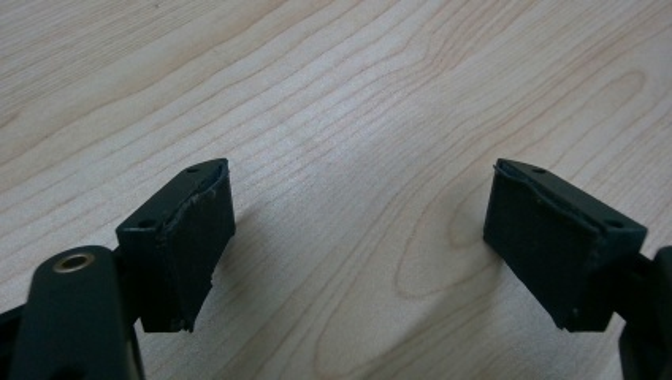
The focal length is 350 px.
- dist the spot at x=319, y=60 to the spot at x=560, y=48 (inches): 3.7
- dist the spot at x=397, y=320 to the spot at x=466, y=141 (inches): 2.5
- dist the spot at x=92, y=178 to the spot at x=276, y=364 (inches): 3.3
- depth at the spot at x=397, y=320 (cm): 9.3
